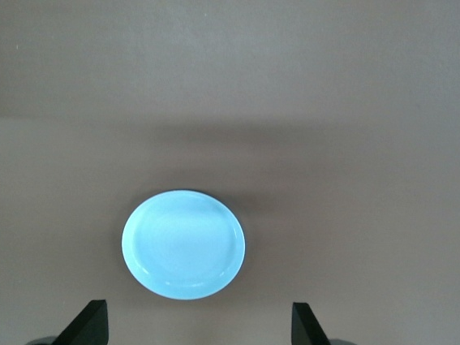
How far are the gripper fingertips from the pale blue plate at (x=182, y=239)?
0.328 m.
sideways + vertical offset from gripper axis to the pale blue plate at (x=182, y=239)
Left: 0.049 m; down: 0.044 m.
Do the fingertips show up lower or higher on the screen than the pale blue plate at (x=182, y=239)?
Lower.
